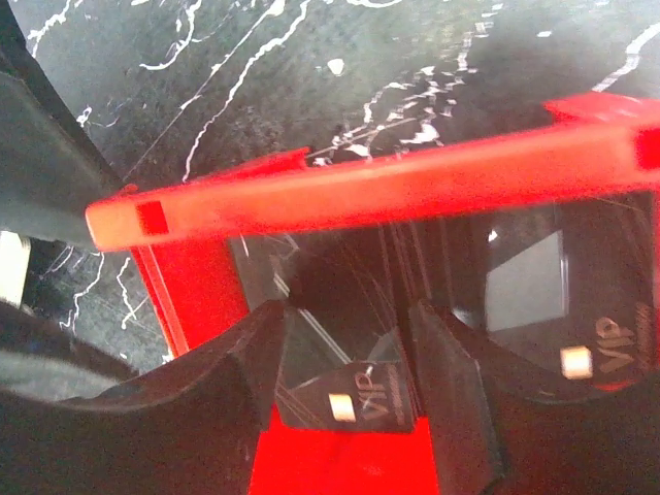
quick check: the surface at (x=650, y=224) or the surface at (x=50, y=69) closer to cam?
The surface at (x=650, y=224).
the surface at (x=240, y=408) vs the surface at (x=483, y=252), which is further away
The surface at (x=483, y=252).
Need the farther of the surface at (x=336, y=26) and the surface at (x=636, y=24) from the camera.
The surface at (x=336, y=26).
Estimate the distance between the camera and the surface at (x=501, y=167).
67 millimetres.
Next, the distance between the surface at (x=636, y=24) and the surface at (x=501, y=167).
92 millimetres.
